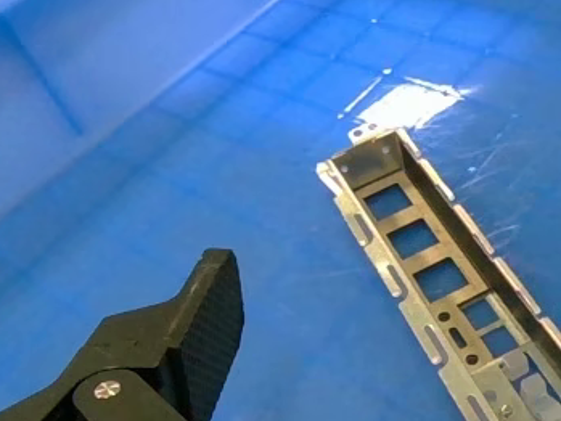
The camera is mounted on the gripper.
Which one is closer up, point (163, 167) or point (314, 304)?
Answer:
point (314, 304)
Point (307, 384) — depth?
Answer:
approximately 0.220 metres
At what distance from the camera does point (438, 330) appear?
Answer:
approximately 0.195 metres
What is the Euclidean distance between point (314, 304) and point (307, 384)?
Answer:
approximately 0.030 metres
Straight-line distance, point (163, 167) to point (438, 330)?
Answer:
approximately 0.156 metres
